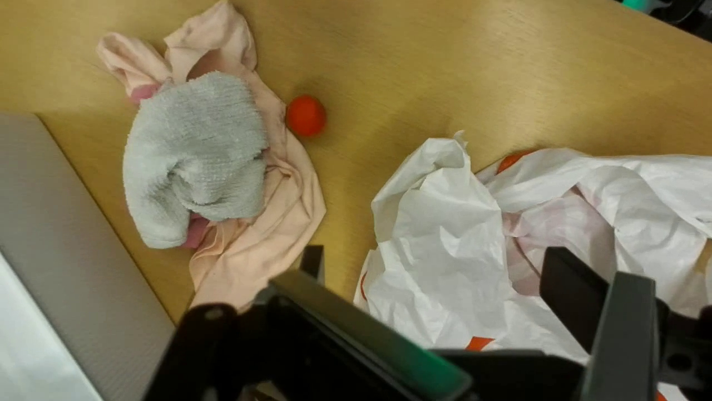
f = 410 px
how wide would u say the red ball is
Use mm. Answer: 45 mm.
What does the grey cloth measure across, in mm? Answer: 135 mm.
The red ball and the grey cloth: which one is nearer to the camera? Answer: The grey cloth.
